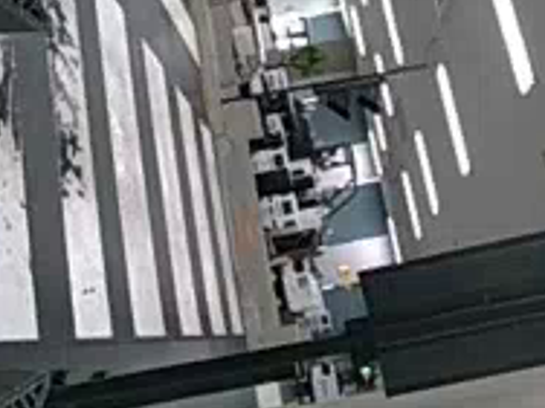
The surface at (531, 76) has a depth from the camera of 4.42 meters.
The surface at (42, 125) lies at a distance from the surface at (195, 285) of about 2.51 meters.
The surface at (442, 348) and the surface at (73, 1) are 2.74 meters apart.
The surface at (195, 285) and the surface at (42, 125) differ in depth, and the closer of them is the surface at (42, 125).
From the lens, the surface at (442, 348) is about 1.65 meters away.
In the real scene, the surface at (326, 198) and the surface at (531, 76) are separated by 6.60 meters, point to point.
